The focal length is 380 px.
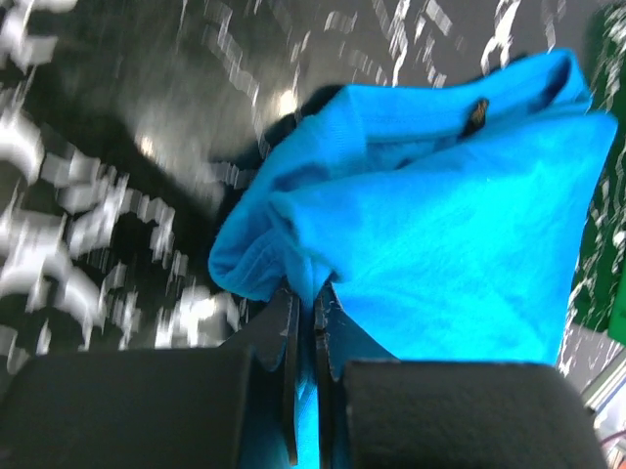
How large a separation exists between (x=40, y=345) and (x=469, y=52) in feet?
0.675

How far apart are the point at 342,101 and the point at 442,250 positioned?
0.087m

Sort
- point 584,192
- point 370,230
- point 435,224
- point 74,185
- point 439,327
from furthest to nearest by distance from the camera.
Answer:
point 584,192 → point 439,327 → point 435,224 → point 370,230 → point 74,185

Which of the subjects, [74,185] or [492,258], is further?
[492,258]

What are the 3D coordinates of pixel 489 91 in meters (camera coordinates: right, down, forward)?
(0.087, -0.073, 0.189)

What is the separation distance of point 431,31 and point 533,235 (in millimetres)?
133

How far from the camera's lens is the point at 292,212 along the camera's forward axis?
130 mm

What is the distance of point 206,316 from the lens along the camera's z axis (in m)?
0.144

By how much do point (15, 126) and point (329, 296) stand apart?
98mm

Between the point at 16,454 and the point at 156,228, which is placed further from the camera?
the point at 156,228

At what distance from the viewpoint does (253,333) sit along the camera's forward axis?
8.9 centimetres

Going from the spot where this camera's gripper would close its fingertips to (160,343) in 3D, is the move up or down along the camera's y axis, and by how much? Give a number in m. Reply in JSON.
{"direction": "down", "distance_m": 0.019}

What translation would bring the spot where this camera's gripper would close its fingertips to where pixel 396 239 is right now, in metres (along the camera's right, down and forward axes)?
(0.036, -0.019, 0.009)

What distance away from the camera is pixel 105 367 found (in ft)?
0.109

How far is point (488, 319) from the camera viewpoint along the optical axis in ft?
0.730

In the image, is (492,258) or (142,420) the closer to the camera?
(142,420)

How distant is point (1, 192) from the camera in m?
0.098

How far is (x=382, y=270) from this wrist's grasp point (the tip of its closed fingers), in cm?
3.6

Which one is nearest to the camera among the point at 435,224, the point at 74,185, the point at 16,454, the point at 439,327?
the point at 16,454

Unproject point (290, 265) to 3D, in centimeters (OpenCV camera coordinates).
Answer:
(-0.8, 0.9, 13.0)

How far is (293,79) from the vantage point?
0.133m

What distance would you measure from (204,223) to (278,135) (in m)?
0.041

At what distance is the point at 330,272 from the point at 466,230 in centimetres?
8.6

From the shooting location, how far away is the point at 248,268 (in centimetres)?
13.5

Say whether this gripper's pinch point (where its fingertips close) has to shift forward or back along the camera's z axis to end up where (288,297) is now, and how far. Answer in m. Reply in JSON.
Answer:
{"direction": "back", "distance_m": 0.031}

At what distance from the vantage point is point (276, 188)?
13.6 cm

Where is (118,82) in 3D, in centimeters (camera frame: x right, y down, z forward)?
(-5.4, -4.3, 10.5)
